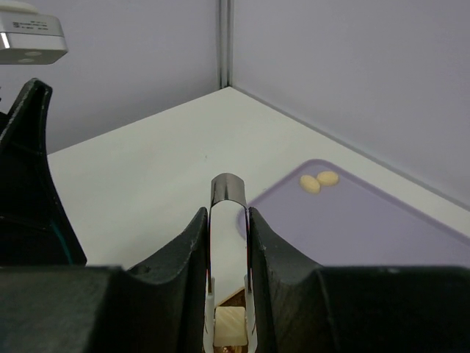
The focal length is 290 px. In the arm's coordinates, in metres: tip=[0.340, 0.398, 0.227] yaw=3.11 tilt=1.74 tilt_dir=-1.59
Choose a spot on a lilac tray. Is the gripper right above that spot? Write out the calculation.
Lilac tray: at (353, 223)
Going straight down, the gripper lands: below the picture
Offset right in the picture ≈ 0.185 m
Offset up in the picture ≈ 0.174 m
Picture right, in the arm's axes = (cos(yaw), sin(yaw)) = (cos(3.11), sin(3.11)) = (-1.000, 0.032)
Picture up, in the arm's axes = (-sin(yaw), cos(yaw)) = (-0.032, -1.000)
Move = offset right × picture right + offset up × picture up = 0.185 × (-1.000, 0.032) + 0.174 × (-0.032, -1.000) = (-0.191, -0.168) m
Target = tip + move = (0.340, 0.398) + (-0.191, -0.168) = (0.149, 0.230) m
Length of the move = √((-0.191)² + (-0.168)²) = 0.254 m
Lined up (within 0.02 m)? 0.254 ≥ 0.02, so no
